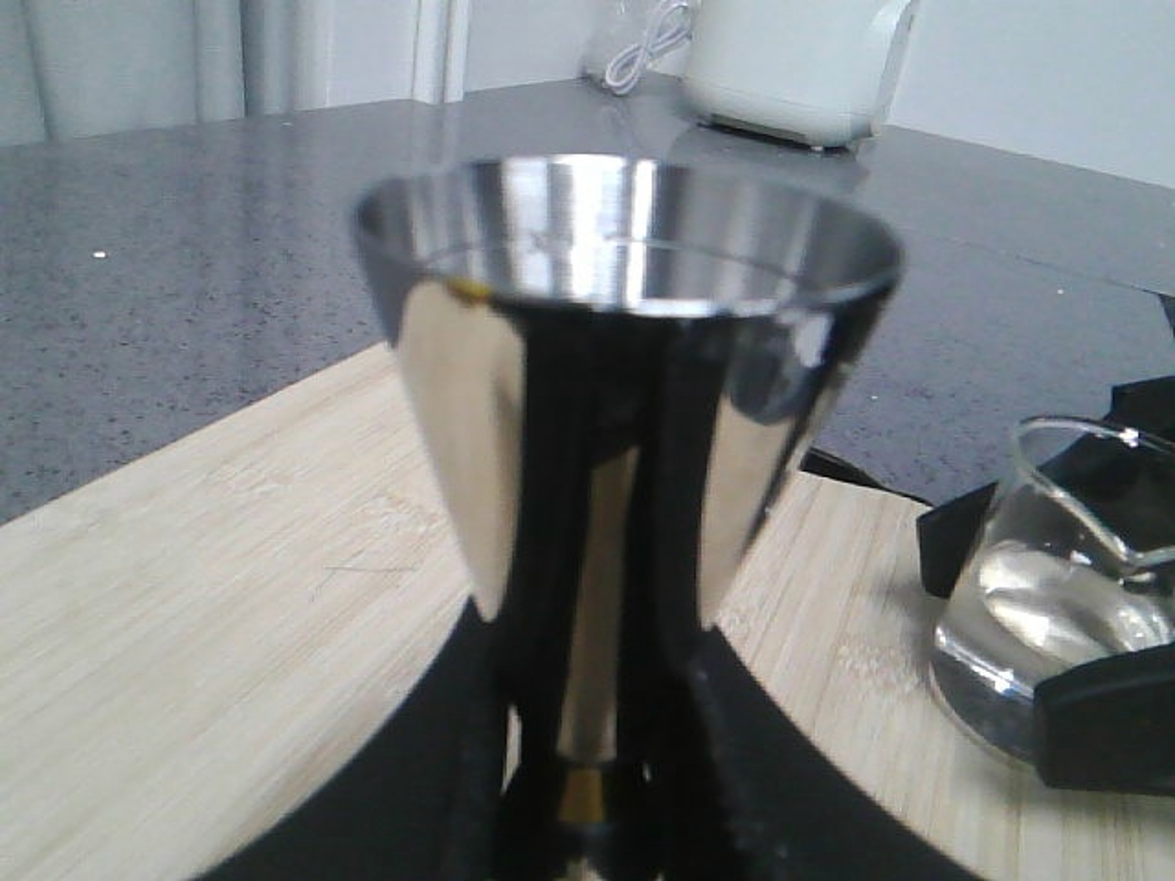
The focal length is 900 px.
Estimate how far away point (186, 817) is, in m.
0.152
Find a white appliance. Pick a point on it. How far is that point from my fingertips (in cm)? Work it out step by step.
Where the fingertips would meet: at (585, 660), depth ≈ 11.6 cm
White appliance: at (801, 72), depth ≈ 87.7 cm
Forward = object depth - fingertip depth = 87.7 - 11.6 = 76.1 cm
Right of the fingertips ≈ 20.6 cm
Down from the fingertips ≈ -35.2 cm
Straight-line distance = √(forward² + right² + down²) = √(76.1² + 20.6² + (-35.2)²) = 86.3 cm
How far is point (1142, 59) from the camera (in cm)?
102.7
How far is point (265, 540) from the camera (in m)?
0.217
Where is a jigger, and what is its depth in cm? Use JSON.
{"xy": [626, 338], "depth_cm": 5.8}
